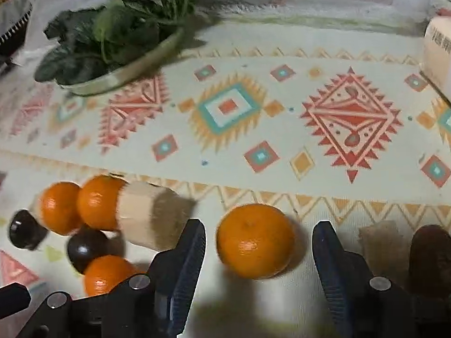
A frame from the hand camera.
Which side of the unsorted fruit located at (59, 213), right or left from the camera's view, can a gripper come in from sideways with no risk of bumping the orange fruit located at (254, 234)? left
Which side, right or left, should the arm veer to avoid clipping the unsorted fruit located at (59, 213)? right
